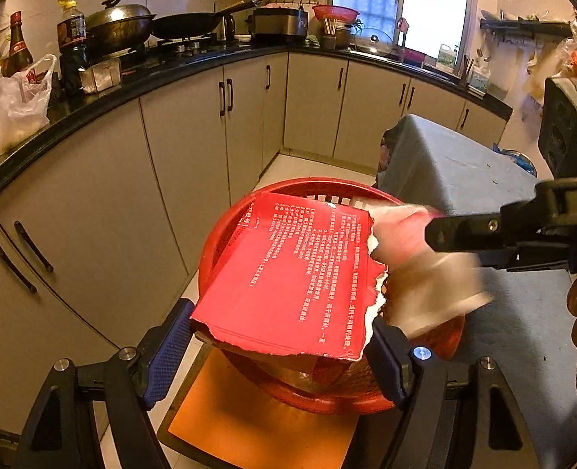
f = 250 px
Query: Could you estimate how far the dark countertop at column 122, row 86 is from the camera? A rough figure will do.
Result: around 37 cm
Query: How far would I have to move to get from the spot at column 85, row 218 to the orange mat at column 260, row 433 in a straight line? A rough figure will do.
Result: around 50 cm
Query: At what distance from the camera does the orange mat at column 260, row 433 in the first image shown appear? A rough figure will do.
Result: around 23 cm
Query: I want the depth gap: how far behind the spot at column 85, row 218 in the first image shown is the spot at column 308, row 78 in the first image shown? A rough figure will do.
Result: around 91 cm
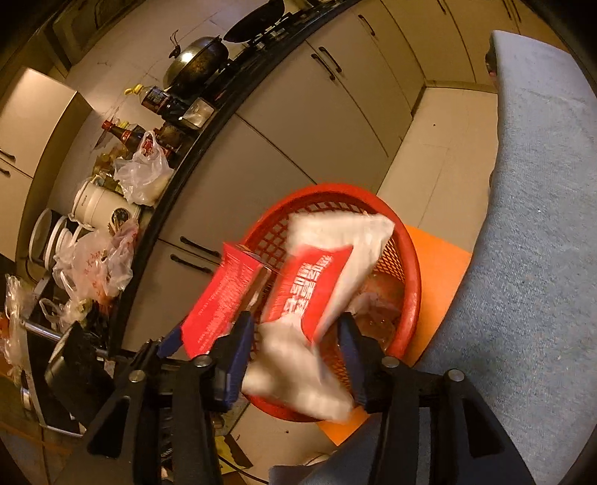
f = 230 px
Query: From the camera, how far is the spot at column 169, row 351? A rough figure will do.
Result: around 20 cm
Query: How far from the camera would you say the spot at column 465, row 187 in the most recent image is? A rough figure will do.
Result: around 76 cm
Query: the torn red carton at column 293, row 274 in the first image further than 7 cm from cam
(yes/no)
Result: yes
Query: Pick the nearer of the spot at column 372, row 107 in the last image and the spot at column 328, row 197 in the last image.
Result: the spot at column 328, row 197 in the last image
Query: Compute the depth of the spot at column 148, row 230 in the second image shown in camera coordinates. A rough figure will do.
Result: around 50 cm
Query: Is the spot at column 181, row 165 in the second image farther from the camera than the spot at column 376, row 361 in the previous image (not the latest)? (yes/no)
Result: yes
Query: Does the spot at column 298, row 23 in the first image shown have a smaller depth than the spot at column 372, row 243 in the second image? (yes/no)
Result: no
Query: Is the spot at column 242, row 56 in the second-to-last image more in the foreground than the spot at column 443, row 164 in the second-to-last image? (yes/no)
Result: no
